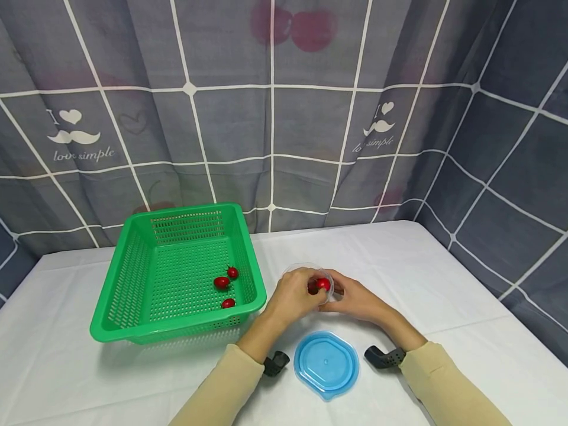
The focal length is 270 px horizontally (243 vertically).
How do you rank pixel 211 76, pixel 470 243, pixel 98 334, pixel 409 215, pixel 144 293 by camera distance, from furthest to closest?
pixel 409 215
pixel 470 243
pixel 144 293
pixel 211 76
pixel 98 334

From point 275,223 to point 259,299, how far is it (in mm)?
332

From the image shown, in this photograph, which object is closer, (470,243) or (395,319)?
(395,319)

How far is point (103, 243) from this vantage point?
696mm

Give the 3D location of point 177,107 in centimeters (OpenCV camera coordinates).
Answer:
(-19.9, -21.9, 50.5)

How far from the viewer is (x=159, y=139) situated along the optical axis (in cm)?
54.7

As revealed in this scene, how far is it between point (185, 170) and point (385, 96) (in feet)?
1.484

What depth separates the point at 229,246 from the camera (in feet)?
2.254

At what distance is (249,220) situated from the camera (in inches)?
29.23

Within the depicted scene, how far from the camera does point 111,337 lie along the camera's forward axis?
0.383 m

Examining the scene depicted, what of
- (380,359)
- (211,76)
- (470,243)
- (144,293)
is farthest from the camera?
(470,243)

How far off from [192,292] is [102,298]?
17.3 centimetres

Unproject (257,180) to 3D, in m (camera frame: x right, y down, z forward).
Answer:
(-0.065, -0.088, 0.663)

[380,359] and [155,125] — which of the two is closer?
[380,359]

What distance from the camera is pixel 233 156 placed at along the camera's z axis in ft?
1.964

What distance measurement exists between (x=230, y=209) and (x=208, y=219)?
66 mm

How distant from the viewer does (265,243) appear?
0.710m

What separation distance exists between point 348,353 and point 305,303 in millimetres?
134

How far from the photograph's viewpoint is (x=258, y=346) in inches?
15.11

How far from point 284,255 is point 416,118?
45.6cm

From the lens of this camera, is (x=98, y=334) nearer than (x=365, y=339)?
Yes

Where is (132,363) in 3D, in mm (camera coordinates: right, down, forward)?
(-255, 282, 451)

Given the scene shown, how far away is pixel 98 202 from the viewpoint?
586 mm
